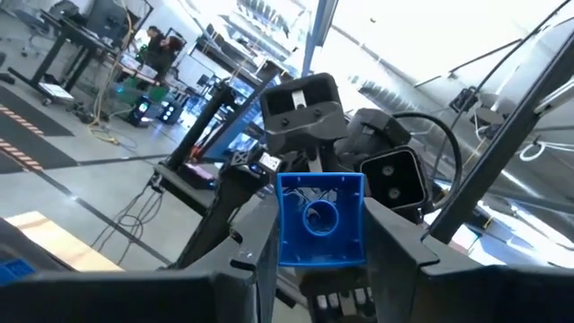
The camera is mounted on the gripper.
How much further from the camera does the spot at pixel (431, 27) appear to be than the spot at pixel (408, 176)? About 2.83m.
How much further from the camera does the spot at pixel (178, 216) appear to be than the spot at pixel (58, 209)? About 1.03m.
How much further from the camera does the spot at pixel (372, 47) appear to be than the spot at pixel (387, 288)? About 3.92m.
